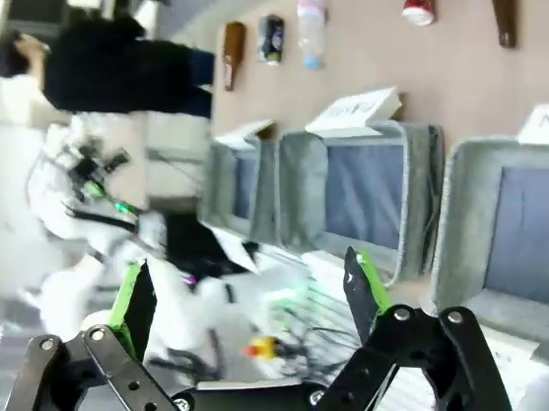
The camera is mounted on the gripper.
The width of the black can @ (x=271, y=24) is 57 mm.
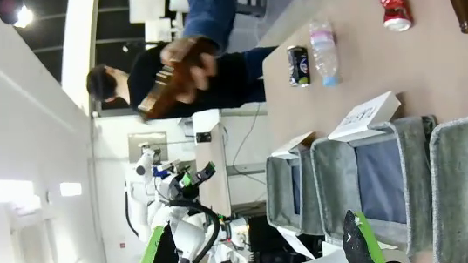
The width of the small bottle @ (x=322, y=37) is 57 mm.
